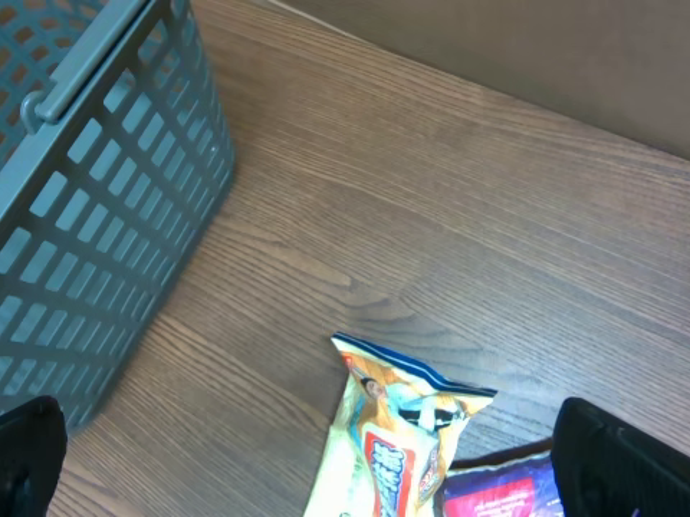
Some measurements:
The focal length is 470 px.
to point at the basket at (35,144) how must the gripper move in left right and up down
=> 12.4 cm to the left and 2.5 cm up.
What distance separates the basket at (35,144) from the camera?
=> 21.8 cm.
